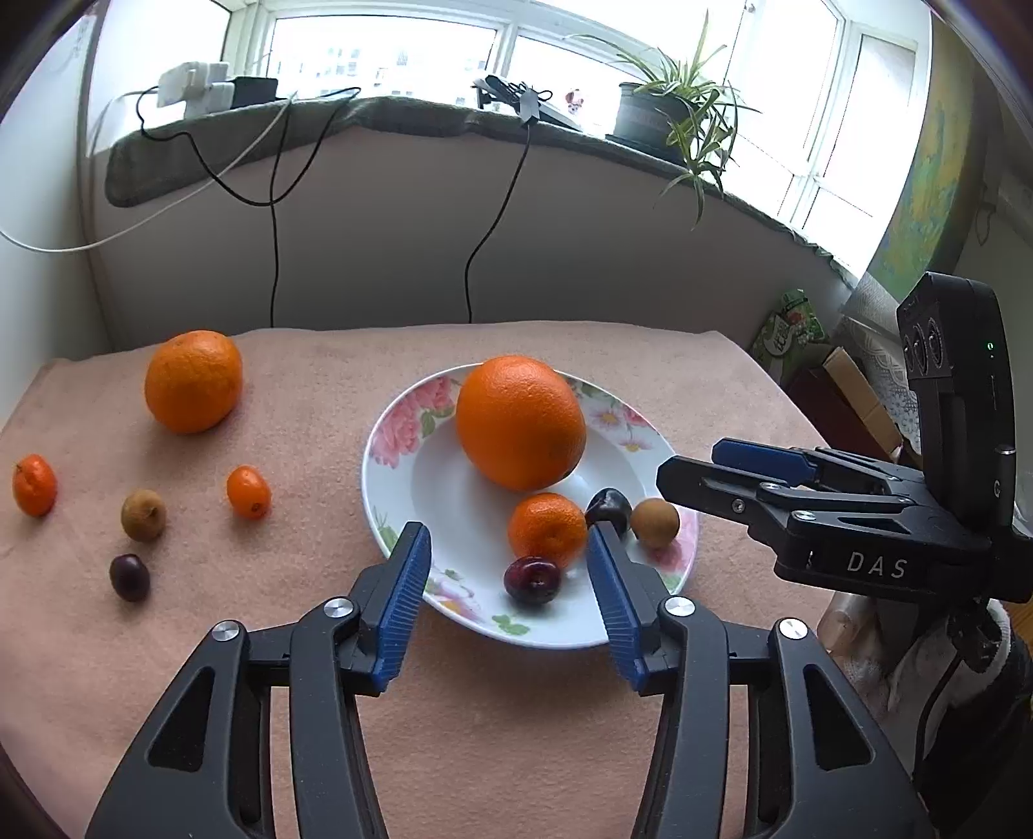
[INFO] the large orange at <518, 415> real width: 2.4in
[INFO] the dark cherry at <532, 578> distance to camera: 6.1in
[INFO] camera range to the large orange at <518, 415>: 7.2in
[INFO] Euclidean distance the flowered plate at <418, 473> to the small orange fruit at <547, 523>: 2.8in
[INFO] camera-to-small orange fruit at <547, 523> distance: 6.7in
